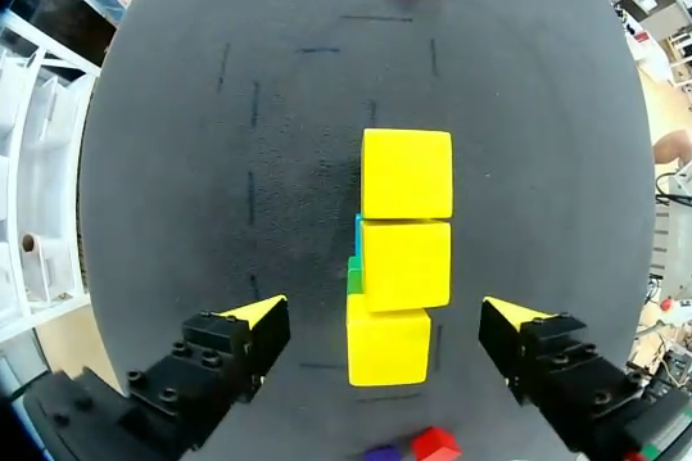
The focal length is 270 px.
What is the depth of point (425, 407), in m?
0.181
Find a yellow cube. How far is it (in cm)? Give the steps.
Location: (406, 163)
Endpoints: (361, 173), (451, 173)
Apparent size = 451 - 361 = 90 px
Real size ≈ 3.1 cm
Depth = focal length · real size / apparent size = 270 · 3.1 / 90 = 9.3 cm
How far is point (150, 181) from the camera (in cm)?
15.4
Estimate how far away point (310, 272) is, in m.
0.172
